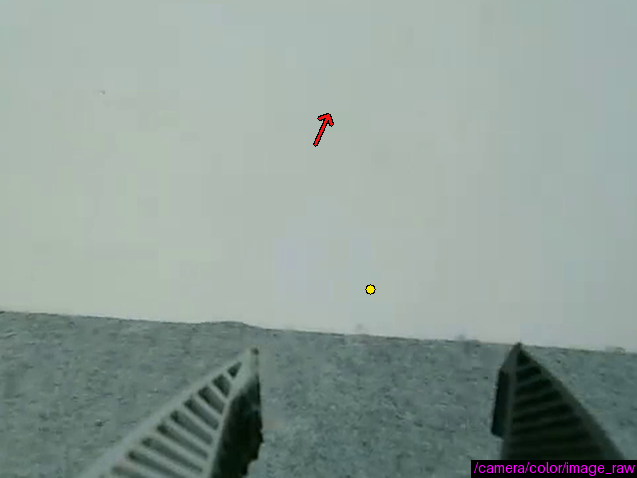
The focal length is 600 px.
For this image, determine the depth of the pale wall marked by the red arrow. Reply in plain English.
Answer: About 410mm.
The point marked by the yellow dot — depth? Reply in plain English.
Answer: Maybe 455mm.
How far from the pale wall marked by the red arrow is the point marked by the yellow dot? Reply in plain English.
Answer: My estimate is 135mm.
